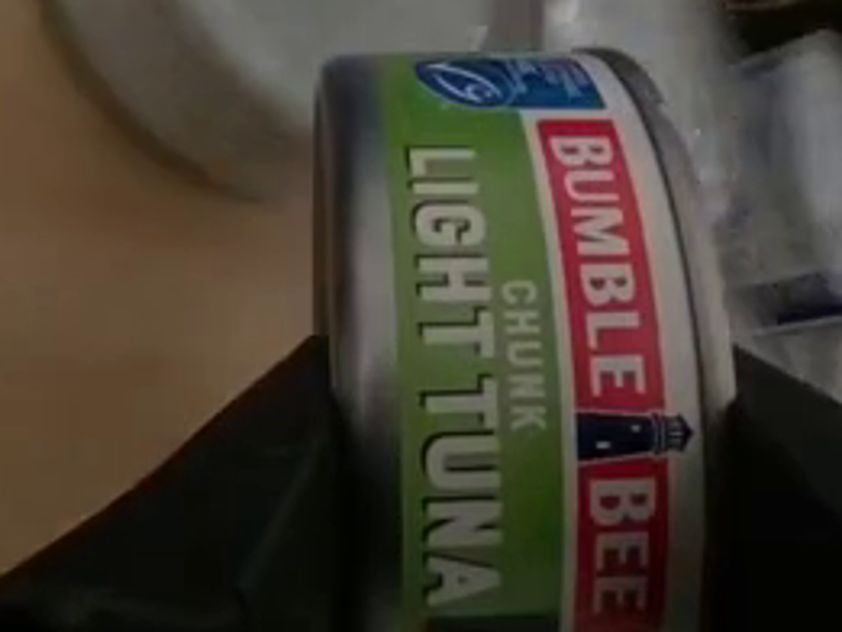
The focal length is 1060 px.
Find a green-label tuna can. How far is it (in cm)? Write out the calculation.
Location: (527, 388)
Edge pixels: (342, 418), (713, 408)
Size in the image = sqrt((713 - 342)^2 + (418 - 408)^2) = 371 px
Real size: about 3.1 cm
Depth = focal length * real size / size in the image = 1060 * 3.1 / 371 = 8.9 cm
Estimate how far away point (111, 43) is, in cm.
15.7
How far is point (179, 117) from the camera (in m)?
0.165
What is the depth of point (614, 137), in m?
0.095
